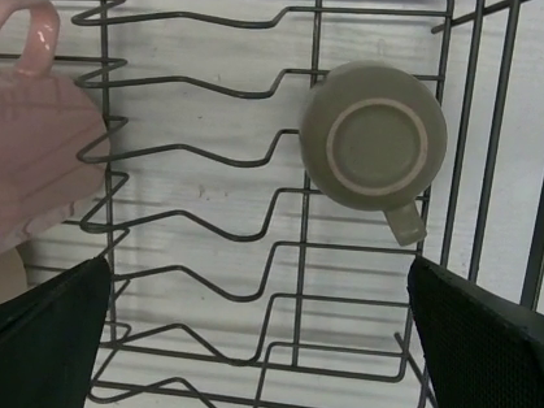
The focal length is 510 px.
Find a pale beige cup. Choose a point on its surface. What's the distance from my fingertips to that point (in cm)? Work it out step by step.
Where the fingertips would meet: pixel (254, 255), depth ≈ 14.9 cm
Pale beige cup: pixel (371, 134), depth ≈ 20.4 cm
Forward = object depth − fingertip depth = 20.4 − 14.9 = 5.5 cm
Right of the fingertips ≈ 4.6 cm
Down from the fingertips ≈ -4.2 cm
Straight-line distance = √(forward² + right² + down²) = √(5.5² + 4.6² + (-4.2)²) = 8.3 cm
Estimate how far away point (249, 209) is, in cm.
30.1
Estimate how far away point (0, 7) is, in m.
0.21
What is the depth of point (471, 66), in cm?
25.9
